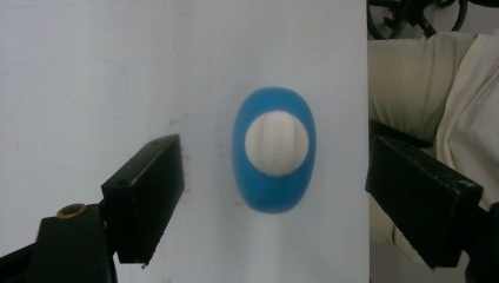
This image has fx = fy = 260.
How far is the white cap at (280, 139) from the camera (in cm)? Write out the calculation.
Actual size: about 3.3 cm
Edge pixels: (254, 166), (299, 120)
Apparent size = sqrt((299 - 254)^2 + (166 - 120)^2) = 64 px
Depth = focal length * actual size / apparent size = 260 * 3.3 / 64 = 13.4 cm
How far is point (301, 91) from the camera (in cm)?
31.2
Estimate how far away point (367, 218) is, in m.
0.31
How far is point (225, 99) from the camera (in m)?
0.32
